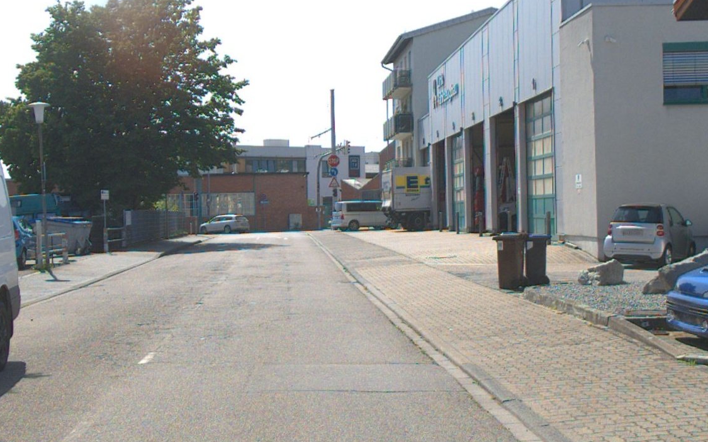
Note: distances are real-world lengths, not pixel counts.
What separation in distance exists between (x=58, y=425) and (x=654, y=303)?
27.0 feet

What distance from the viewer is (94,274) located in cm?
2715

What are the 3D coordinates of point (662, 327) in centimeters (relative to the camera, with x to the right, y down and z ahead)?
(346, 114, 1155)

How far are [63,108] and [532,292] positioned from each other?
43.7 meters

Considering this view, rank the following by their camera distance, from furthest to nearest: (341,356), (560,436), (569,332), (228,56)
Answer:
(228,56) → (569,332) → (341,356) → (560,436)

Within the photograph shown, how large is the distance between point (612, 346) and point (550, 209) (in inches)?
859

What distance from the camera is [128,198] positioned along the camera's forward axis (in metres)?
51.4

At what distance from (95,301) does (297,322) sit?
5439 mm

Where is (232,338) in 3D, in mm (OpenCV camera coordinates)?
(-1509, 1386, 12539)

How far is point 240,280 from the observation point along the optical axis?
22.7m

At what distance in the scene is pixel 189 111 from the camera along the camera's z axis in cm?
5030

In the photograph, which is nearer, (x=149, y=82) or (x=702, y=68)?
(x=702, y=68)

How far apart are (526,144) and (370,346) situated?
87.8 feet

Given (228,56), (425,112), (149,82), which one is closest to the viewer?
(149,82)

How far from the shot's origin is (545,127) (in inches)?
1363

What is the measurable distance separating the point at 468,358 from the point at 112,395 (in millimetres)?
3786

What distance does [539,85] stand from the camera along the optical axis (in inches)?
1354

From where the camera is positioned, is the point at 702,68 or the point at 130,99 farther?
the point at 130,99

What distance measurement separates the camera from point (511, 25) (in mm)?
38183

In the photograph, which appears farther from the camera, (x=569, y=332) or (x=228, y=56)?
(x=228, y=56)

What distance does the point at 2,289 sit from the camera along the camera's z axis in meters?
10.1

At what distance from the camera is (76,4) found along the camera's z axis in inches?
1908

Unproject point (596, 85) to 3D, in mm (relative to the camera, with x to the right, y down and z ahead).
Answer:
(6699, -3575, 28417)
